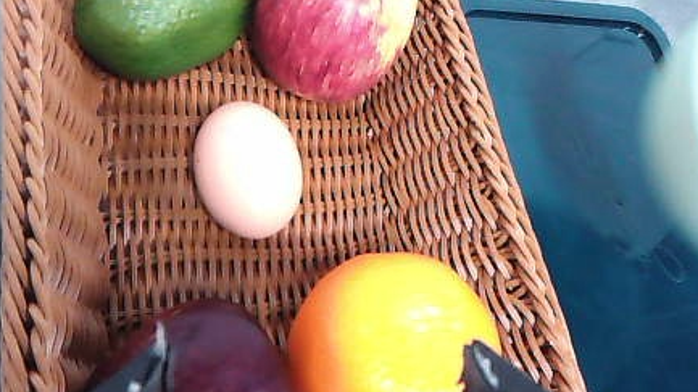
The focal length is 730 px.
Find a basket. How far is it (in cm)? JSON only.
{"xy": [112, 239], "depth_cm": 29.6}
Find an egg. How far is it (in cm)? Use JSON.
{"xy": [247, 166], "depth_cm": 29.0}
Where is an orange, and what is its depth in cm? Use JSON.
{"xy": [379, 334], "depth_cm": 25.0}
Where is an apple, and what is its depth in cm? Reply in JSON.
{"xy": [337, 0], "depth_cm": 30.2}
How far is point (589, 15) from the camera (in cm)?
46.7
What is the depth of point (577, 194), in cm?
40.2
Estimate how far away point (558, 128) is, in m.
0.419
